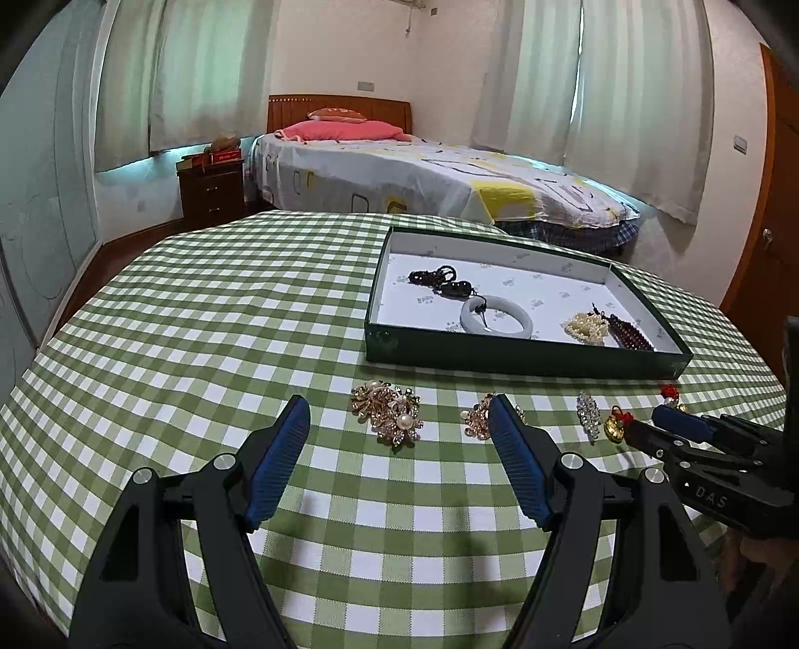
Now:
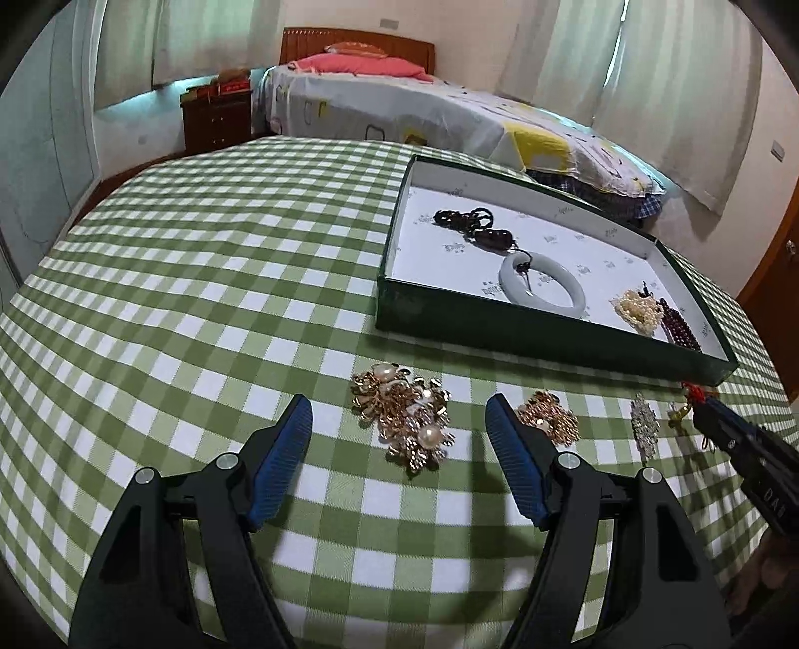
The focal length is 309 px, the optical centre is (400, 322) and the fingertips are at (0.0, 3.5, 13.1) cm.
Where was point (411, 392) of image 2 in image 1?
[390, 394]
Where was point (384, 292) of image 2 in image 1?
[369, 334]
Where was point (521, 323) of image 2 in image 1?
[477, 348]
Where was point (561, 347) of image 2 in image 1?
[511, 363]
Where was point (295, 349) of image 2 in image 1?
[311, 377]
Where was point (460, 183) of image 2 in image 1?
[431, 246]
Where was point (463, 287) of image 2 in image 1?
[430, 326]
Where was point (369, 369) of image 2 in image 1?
[362, 384]
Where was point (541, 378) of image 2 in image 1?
[493, 385]
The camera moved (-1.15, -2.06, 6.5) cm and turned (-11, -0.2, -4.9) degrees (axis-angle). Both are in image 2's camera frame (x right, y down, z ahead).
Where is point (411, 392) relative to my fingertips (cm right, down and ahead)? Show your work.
Same point in image 1: (390, 394)
Lens distortion: small
Without the rotation = (390, 394) rotated by (11, 0.2, 4.9) degrees = (388, 332)
Parallax in y = 332 - 392 = -60 px
Pixels from centre = 332 - 322 = 10 px
Depth = (focal length × move down - pixels from centre × move ahead) / parallax = (309 × (-2.06) - 10 × 6.5) / (-60) = (-636.54 - 65) / (-60) = -701.54 / (-60) = 11.7 cm
Right of the camera = (x - centre x) × depth / focal length = (411 - 400) × 11.7 / 309 = 0.4 cm
Down from the camera = (y - centre y) × depth / focal length = (392 - 322) × 11.7 / 309 = 2.7 cm
From the fingertips = (right, down, depth) - fingertips = (0.4, 2.7, 11.7) - (0.0, 3.5, 13.1) = (0.4, -0.8, -1.4) cm
Between the fingers? maybe
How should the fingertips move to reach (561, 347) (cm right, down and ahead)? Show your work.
Same point in image 1: (511, 363)
Lens distortion: too large to triangulate
Depth by eye ≈ 15.3 cm
Right of the camera ≈ 8.9 cm
Down from the camera ≈ 1.4 cm
From the fingertips = (right, down, depth) - fingertips = (8.9, 1.4, 15.3) - (0.0, 3.5, 13.1) = (8.9, -2.1, 2.2) cm
Between the fingers? no
